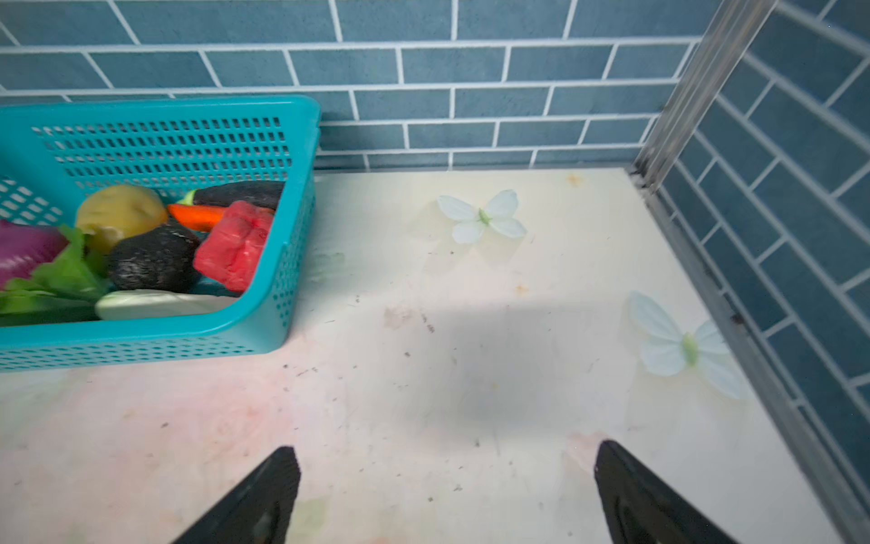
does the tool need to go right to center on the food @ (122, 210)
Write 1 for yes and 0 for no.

0

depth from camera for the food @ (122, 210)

304 mm

